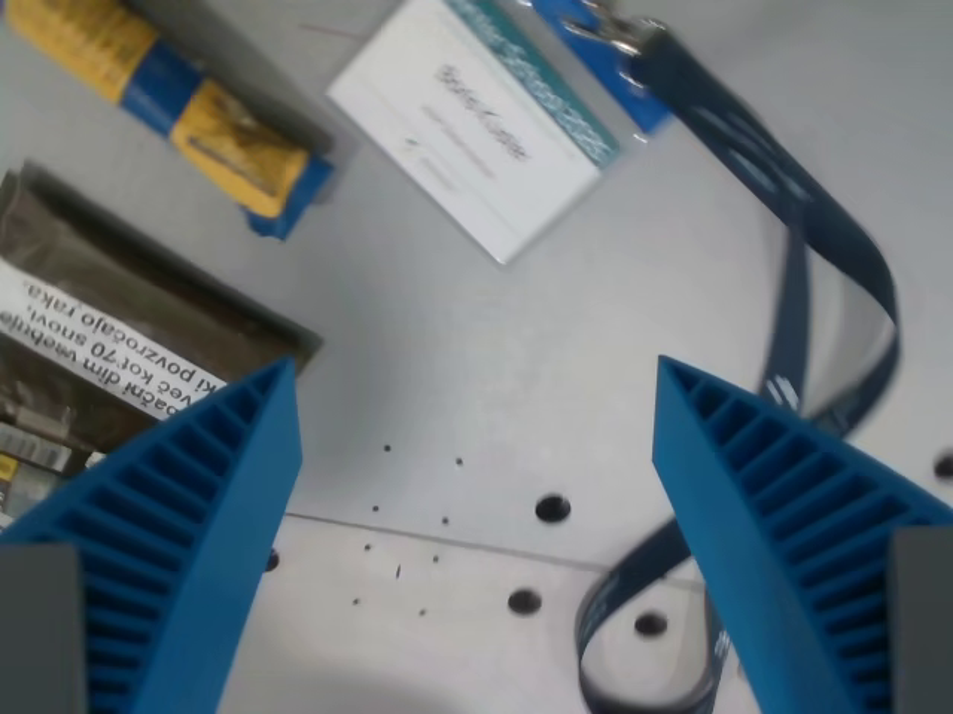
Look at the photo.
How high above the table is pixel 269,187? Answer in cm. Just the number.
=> 3
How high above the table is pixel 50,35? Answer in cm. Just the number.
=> 3
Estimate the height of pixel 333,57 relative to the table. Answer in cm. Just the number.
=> 0
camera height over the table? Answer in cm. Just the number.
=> 38
